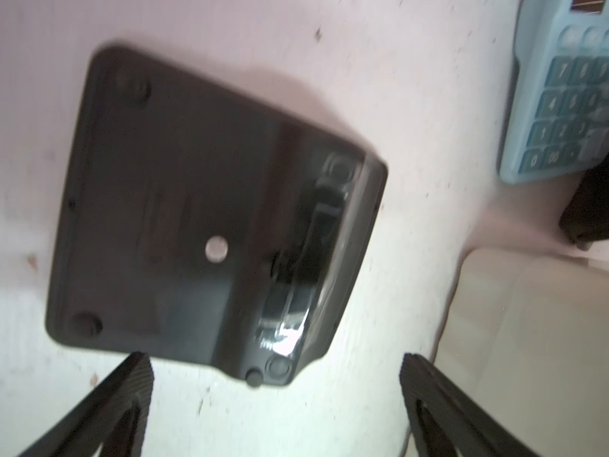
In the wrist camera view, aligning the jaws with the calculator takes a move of 17.9 centimetres to the right and 10.9 centimetres up.
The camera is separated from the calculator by 15.5 centimetres.
